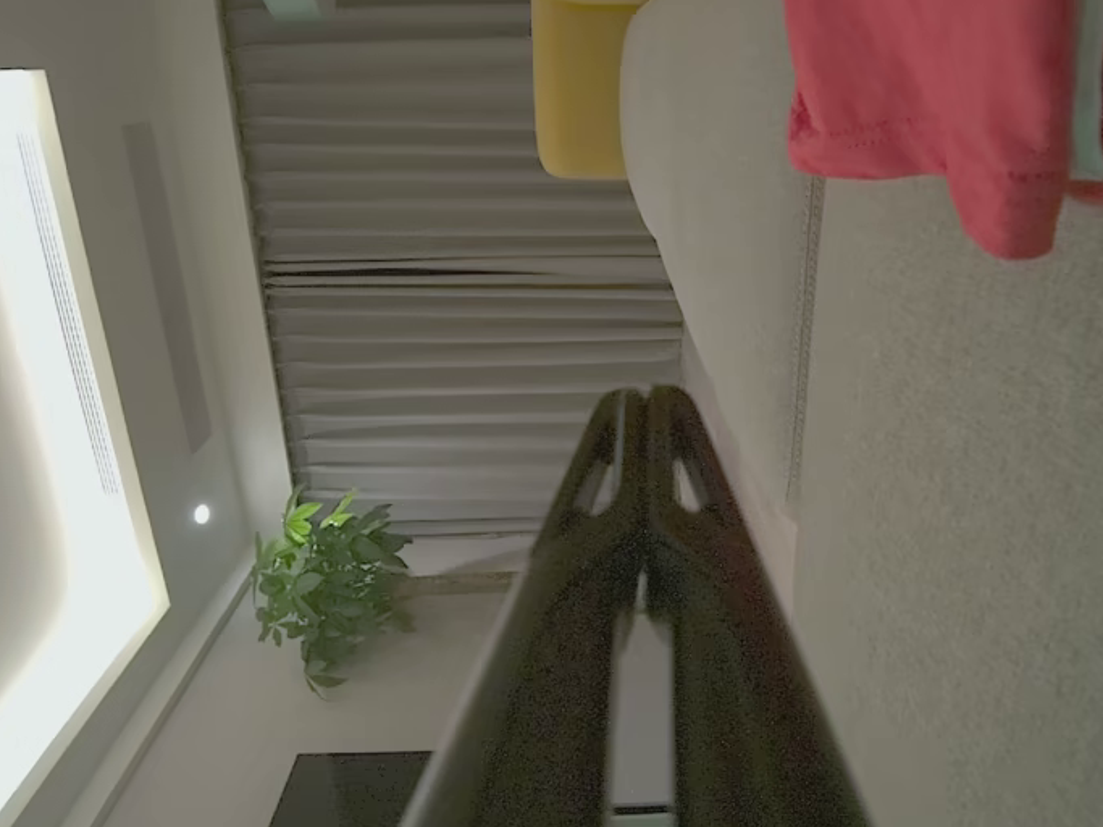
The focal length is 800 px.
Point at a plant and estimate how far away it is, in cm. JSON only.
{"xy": [323, 579], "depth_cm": 329.0}
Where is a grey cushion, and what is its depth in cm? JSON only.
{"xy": [725, 199], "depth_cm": 69.9}
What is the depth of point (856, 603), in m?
0.32
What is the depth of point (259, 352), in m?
3.84
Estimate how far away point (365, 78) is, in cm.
348.1
